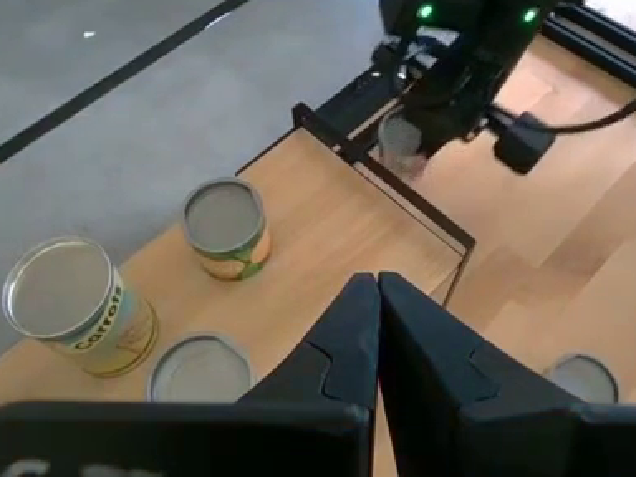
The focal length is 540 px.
Does the low yellow-green can at [226, 224] measure wider than 0.044 meters across?

Yes

Tell me the distance from the viewpoint to the low yellow-green can at [226, 224]. Give it in m. Roughly is fine. Leave out the unit.

0.41

